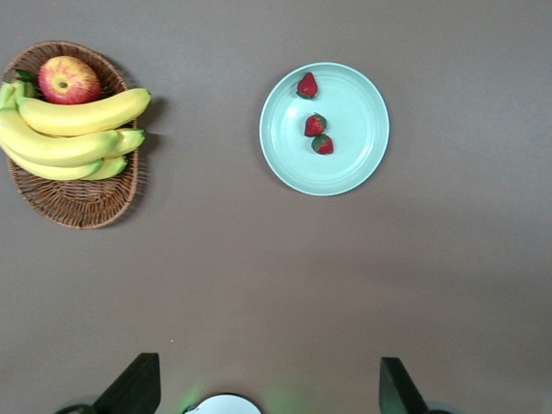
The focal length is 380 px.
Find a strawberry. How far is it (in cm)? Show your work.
Location: (306, 87)
Edge pixels: (307, 73), (307, 98)
Span in the image = 98 − 73 = 25 px
Actual span ≈ 3.8 cm
Depth = focal length × actual span / span in the image = 380 × 3.8 / 25 = 57.8 cm
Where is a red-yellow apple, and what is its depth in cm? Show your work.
Location: (69, 81)
Edge pixels: (69, 56), (69, 103)
Span in the image = 103 − 56 = 47 px
Actual span ≈ 6.4 cm
Depth = focal length × actual span / span in the image = 380 × 6.4 / 47 = 51.7 cm
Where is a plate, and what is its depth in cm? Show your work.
Location: (352, 105)
Edge pixels: (277, 176), (371, 82)
Span in the image = √((371 − 277)² + (176 − 82)²) = 133 px
Actual span ≈ 19.9 cm
Depth = focal length × actual span / span in the image = 380 × 19.9 / 133 = 56.9 cm
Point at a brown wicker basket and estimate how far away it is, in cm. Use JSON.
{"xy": [74, 203], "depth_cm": 62.3}
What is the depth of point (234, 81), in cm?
58.1
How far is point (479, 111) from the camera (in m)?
0.59
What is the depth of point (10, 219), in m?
0.64
